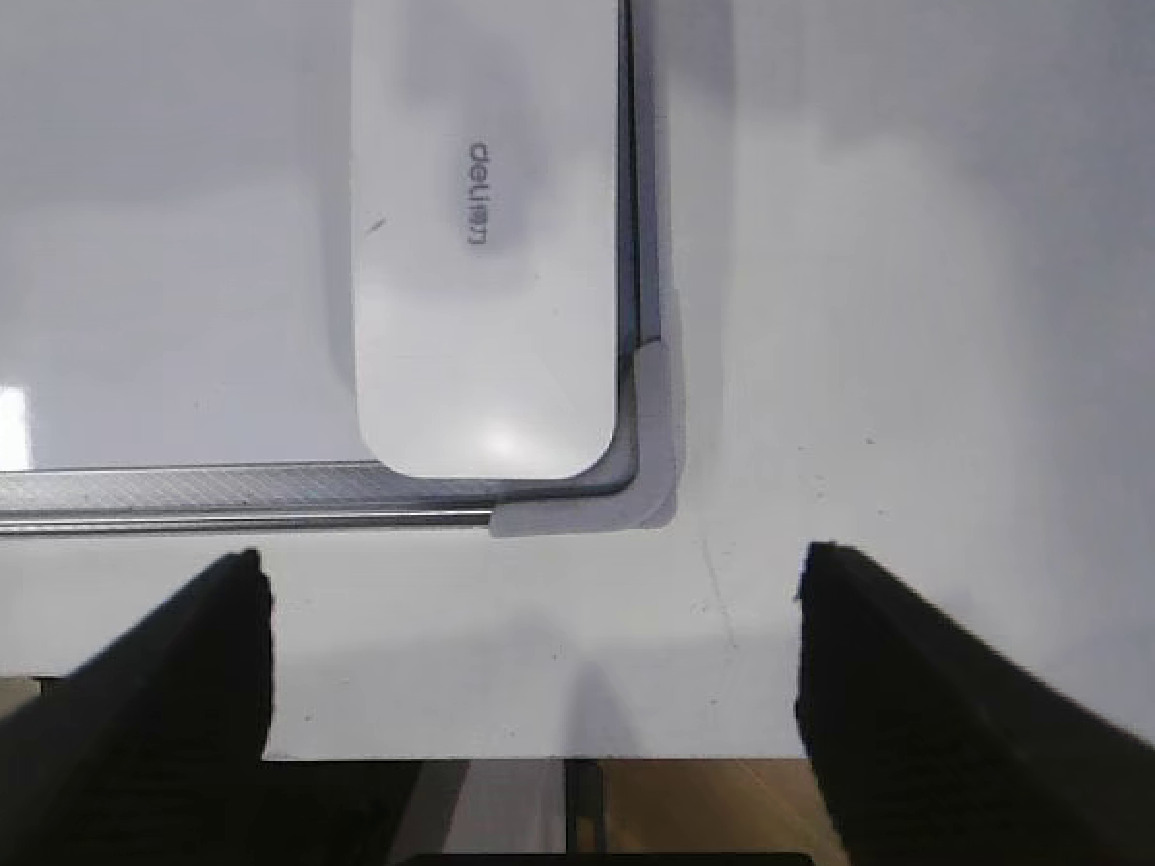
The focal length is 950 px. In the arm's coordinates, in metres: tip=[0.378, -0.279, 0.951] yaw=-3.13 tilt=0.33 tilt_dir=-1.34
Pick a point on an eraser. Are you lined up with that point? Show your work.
Eraser: at (481, 212)
Going straight down, the gripper lands at: (553, 470)
Offset right in the image ≈ -0.016 m
Offset up in the image ≈ 0.060 m
Image right, in the arm's axes = (cos(yaw), sin(yaw)) = (cos(-3.13), sin(-3.13)) = (-1.000, -0.012)
Image up, in the arm's axes = (-sin(yaw), cos(yaw)) = (0.012, -1.000)
Move = offset right · image right + offset up · image up = -0.016 · (-1.000, -0.012) + 0.060 · (0.012, -1.000) = (0.017, -0.060) m
Target = tip + move = (0.378, -0.279) + (0.017, -0.060) = (0.395, -0.339) m
Distance to move = √(0.017² + (-0.060)²) = 0.062 m
Lined up (within 0.02 m)? 0.062 ≥ 0.02, so no
